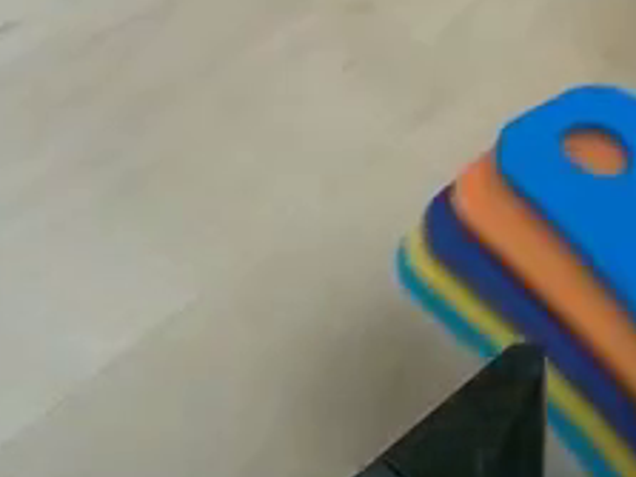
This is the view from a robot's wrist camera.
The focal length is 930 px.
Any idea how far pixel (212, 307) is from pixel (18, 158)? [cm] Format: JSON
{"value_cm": 3.9}
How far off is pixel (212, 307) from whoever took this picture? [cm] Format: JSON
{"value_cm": 16.5}
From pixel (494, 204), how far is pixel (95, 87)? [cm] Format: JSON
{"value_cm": 8.2}
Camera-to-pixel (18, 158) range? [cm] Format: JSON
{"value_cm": 16.6}
